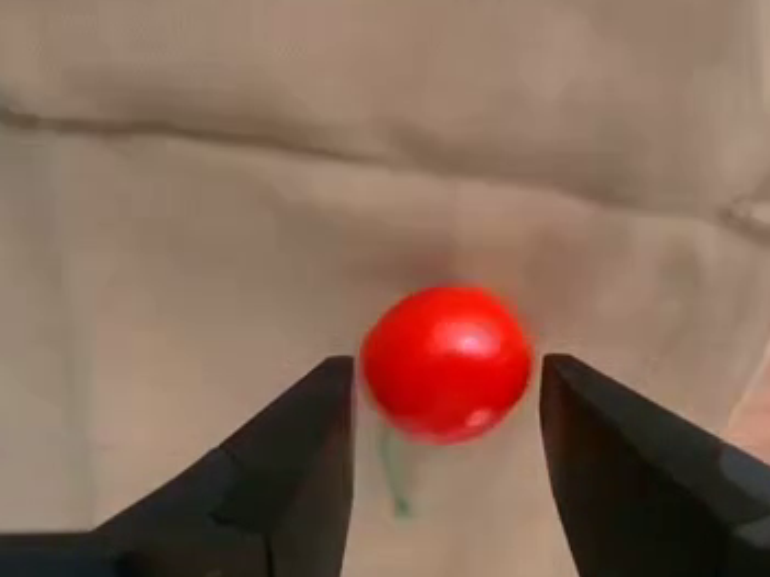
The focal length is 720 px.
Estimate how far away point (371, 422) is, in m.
0.14
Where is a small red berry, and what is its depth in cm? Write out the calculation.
Location: (446, 360)
Edges: (391, 419), (504, 306)
Apparent size = √((504 - 391)² + (419 - 306)²) = 160 px
Real size ≈ 2.4 cm
Distance = focal length · real size / apparent size = 720 · 2.4 / 160 = 10.8 cm
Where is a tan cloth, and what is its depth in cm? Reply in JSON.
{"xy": [332, 64], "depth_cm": 10.3}
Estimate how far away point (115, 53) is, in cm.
10.4
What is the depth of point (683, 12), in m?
0.10
